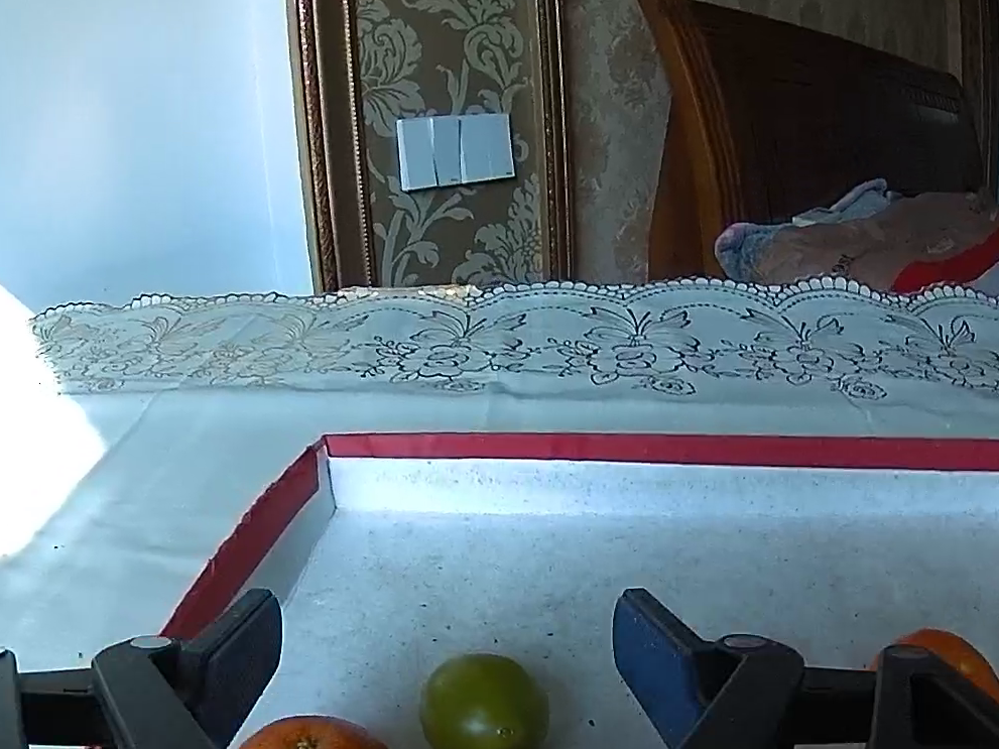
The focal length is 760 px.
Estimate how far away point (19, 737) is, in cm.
7.3
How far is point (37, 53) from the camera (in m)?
0.659
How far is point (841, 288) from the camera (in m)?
0.554
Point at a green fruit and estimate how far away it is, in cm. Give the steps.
Position in the image: (482, 709)
Opposite edges: (421, 726), (541, 690)
Size in pixels = √((541 − 421)² + (726 − 690)²) = 125 px
Actual size ≈ 3.2 cm
Depth = focal length × actual size ÷ size in pixels = 760 × 3.2 ÷ 125 = 19.5 cm
